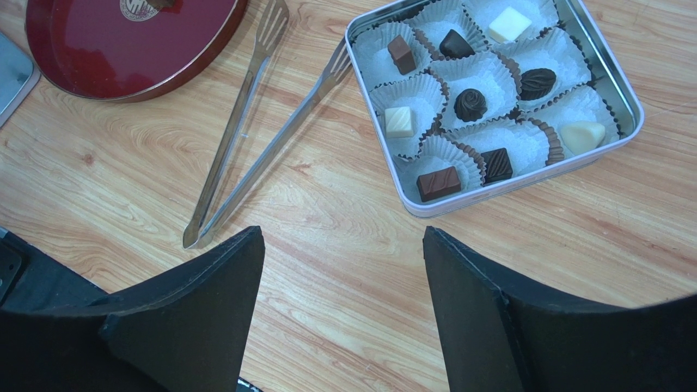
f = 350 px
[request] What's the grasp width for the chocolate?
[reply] 27 mm
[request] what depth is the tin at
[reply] 270 mm
